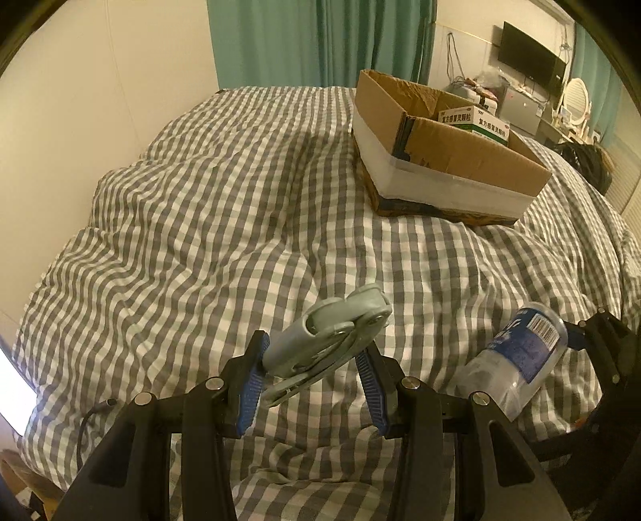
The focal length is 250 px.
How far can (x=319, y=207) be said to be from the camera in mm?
259

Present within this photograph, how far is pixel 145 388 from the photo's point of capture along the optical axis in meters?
0.158

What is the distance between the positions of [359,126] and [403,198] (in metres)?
0.120

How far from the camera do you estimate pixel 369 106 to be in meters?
0.213

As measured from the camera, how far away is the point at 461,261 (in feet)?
0.648

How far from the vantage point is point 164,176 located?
0.257 metres

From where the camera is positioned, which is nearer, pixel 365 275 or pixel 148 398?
pixel 148 398

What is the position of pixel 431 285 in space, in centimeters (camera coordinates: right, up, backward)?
(10.9, -1.1, -20.5)

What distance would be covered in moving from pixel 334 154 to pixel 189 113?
1.056 feet

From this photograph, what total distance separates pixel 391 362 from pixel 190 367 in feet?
0.526

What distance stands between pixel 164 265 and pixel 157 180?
122mm

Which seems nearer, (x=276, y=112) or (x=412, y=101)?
(x=412, y=101)

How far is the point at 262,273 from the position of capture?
21.6cm

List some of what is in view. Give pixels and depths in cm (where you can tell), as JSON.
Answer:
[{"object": "grey clamp", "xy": [329, 337]}, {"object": "cardboard box", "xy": [449, 156], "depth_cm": 16.7}, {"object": "checked bed", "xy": [200, 225], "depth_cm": 24.4}]

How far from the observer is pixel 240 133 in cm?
33.0

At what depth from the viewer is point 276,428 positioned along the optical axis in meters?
0.169

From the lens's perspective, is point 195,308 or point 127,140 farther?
point 127,140

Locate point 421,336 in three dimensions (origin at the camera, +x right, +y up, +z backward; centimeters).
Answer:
(9.1, -5.2, -18.5)
